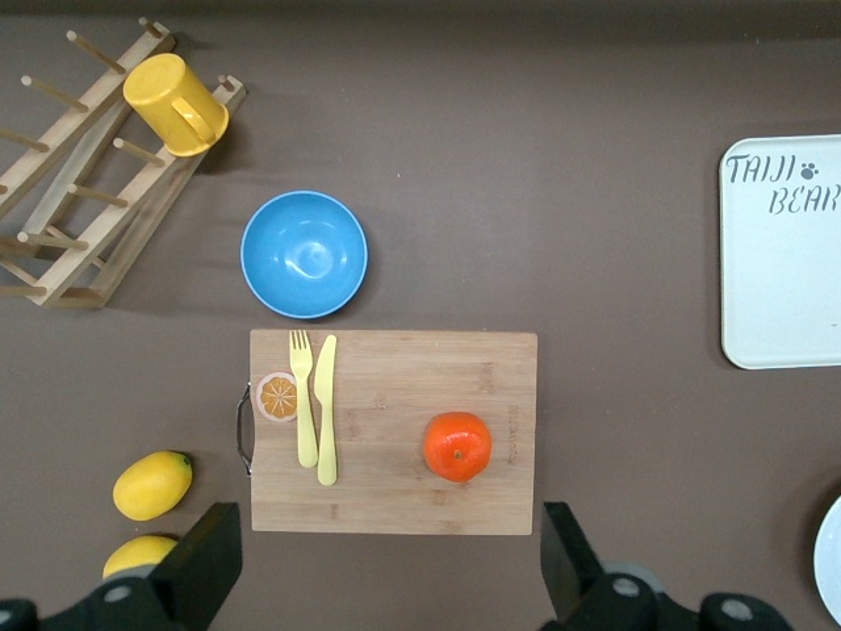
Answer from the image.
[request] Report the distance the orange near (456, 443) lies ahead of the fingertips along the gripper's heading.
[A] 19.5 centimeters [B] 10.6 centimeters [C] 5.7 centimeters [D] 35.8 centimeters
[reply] D
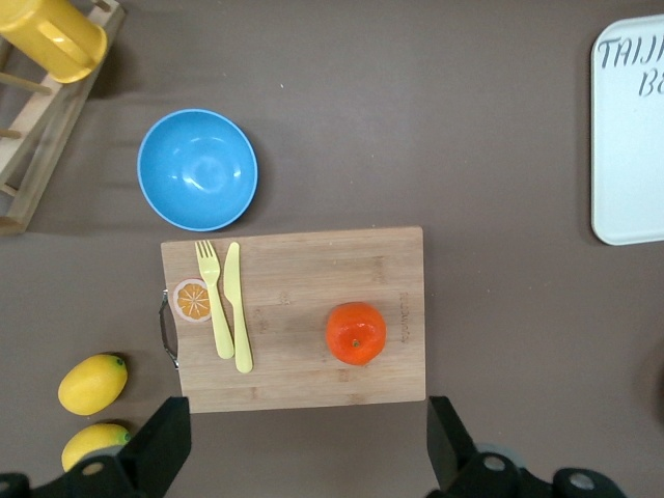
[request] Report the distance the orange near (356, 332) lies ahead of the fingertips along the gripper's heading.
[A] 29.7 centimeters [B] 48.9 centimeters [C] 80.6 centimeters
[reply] A
